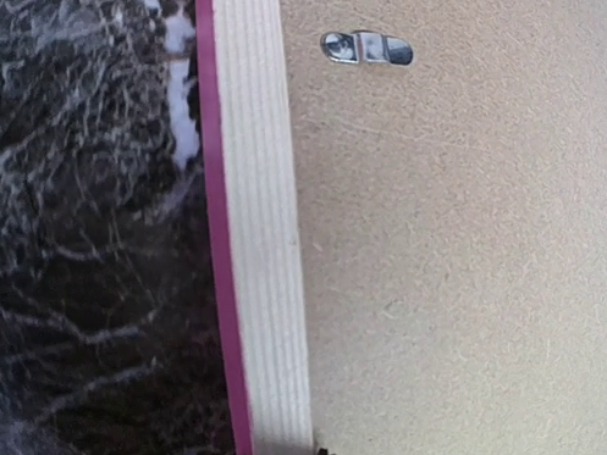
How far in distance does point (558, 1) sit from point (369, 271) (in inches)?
6.12

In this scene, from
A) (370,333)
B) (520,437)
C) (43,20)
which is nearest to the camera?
(43,20)

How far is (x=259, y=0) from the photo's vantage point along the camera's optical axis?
85mm

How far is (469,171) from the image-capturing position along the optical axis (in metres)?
0.117

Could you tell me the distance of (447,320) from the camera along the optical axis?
0.115 metres

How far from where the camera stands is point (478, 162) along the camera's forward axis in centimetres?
11.9

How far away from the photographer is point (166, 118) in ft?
0.296

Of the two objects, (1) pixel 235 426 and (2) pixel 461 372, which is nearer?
(1) pixel 235 426

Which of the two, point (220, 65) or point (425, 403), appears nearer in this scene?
point (220, 65)

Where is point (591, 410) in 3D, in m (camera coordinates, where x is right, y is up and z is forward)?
(0.145, -0.087, 0.160)

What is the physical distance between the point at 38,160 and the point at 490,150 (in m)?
0.125

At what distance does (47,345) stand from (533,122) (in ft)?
0.536

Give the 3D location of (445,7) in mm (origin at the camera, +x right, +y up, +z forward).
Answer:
(46, 70, 117)

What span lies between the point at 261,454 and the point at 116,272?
5.2 cm

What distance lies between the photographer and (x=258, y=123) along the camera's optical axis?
0.085m

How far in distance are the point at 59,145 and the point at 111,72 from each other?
0.021 meters

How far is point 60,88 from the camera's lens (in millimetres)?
80

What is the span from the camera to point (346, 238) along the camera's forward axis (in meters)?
0.101

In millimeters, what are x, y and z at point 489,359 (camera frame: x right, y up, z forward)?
(61, -42, 124)

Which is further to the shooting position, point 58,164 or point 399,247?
point 399,247

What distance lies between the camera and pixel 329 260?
0.328ft

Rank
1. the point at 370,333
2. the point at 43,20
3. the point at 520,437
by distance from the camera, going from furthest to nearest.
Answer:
the point at 520,437
the point at 370,333
the point at 43,20

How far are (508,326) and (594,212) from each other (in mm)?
74
